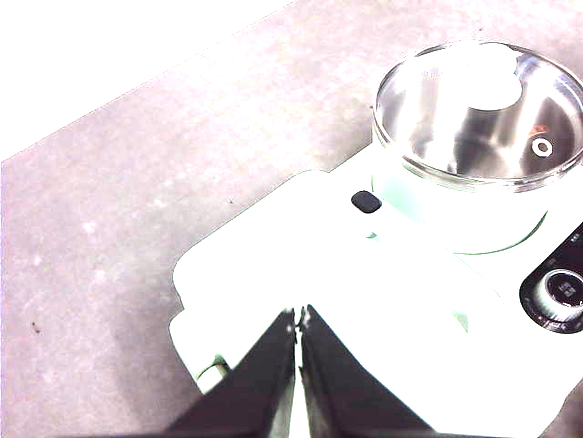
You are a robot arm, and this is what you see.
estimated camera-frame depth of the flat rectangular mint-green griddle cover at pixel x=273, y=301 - 30.4cm
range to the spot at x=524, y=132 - 31.3cm
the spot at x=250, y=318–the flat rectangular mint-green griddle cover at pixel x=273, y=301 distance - 2.1cm
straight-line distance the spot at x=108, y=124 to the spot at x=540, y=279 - 55.7cm
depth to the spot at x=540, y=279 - 31.9cm
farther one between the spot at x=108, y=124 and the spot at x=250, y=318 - the spot at x=108, y=124
